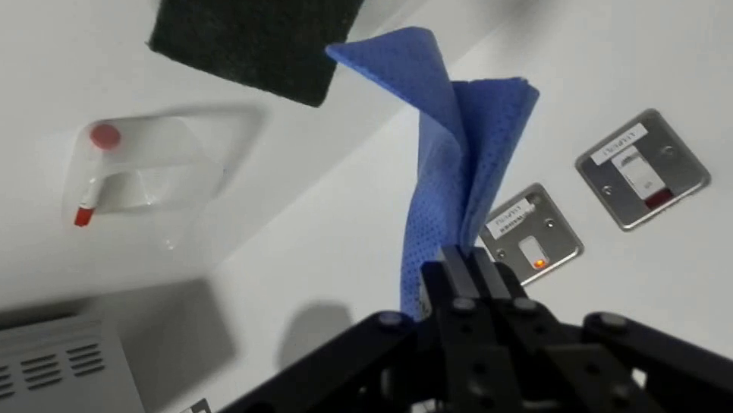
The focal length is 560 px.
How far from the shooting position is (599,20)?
55.1 cm

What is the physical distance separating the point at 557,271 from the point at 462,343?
0.515 meters

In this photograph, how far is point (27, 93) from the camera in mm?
362

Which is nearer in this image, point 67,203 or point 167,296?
point 67,203

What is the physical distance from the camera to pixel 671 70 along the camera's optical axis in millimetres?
527

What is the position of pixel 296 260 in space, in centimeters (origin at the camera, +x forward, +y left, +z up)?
(73.9, 9.4, -7.3)

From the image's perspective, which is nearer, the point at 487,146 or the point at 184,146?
the point at 487,146

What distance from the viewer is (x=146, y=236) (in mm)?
613

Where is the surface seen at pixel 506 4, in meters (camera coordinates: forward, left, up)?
(0.546, -0.137, 0.197)

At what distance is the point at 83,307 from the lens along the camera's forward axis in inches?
27.70

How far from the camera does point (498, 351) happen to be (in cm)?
10.3

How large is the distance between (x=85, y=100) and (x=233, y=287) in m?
0.447

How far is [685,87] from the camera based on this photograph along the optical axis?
20.56 inches

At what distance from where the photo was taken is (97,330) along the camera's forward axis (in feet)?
2.347

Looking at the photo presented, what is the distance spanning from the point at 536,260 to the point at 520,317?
19.52 inches

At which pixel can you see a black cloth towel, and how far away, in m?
(262,20), 0.337 m

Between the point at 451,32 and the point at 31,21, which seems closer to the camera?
the point at 31,21

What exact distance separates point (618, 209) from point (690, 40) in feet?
0.555
